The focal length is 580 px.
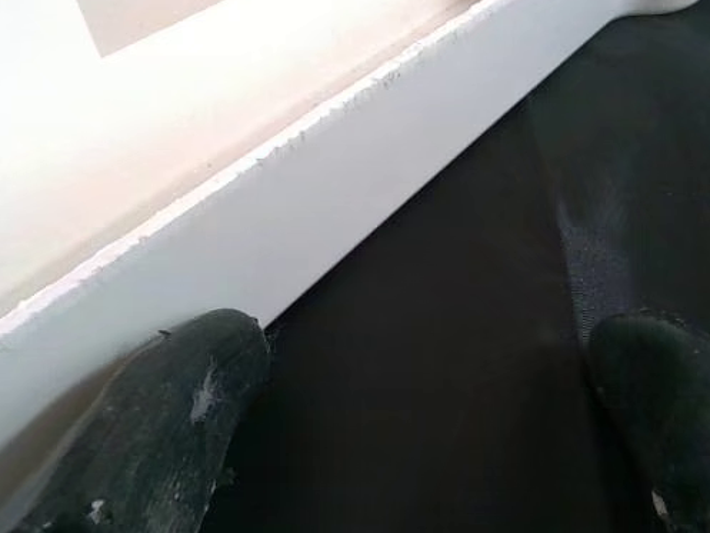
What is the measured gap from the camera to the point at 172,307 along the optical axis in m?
0.088

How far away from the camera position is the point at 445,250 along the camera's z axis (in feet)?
0.429

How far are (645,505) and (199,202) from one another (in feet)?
0.264

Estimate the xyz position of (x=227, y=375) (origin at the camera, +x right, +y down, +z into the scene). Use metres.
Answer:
(-0.018, 0.015, 0.082)

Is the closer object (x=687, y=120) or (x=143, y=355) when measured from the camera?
(x=143, y=355)

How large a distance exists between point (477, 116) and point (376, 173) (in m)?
0.042

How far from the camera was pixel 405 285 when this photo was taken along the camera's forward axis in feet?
0.407

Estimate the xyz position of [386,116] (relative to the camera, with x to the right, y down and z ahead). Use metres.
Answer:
(0.006, -0.028, 0.109)

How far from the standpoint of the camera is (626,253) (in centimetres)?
12.5

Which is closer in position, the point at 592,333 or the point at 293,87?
the point at 592,333

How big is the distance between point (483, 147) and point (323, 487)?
10.0 centimetres

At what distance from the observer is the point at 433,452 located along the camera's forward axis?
3.82 inches

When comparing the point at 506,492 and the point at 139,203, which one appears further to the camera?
the point at 139,203

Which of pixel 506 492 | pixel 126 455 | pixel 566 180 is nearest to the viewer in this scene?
pixel 126 455

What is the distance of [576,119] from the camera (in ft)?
0.550

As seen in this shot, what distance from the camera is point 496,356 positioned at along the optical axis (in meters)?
0.110

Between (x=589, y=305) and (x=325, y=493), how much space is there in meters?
0.065

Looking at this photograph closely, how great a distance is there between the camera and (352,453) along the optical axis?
9.8cm

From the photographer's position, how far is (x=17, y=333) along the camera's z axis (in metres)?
0.069

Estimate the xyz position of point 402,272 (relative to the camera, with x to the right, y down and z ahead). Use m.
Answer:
(0.010, 0.001, 0.127)

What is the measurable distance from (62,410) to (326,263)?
0.183 feet

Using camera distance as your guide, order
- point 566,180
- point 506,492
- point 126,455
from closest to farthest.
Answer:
point 126,455 → point 506,492 → point 566,180

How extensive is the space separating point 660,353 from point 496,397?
3.3 centimetres
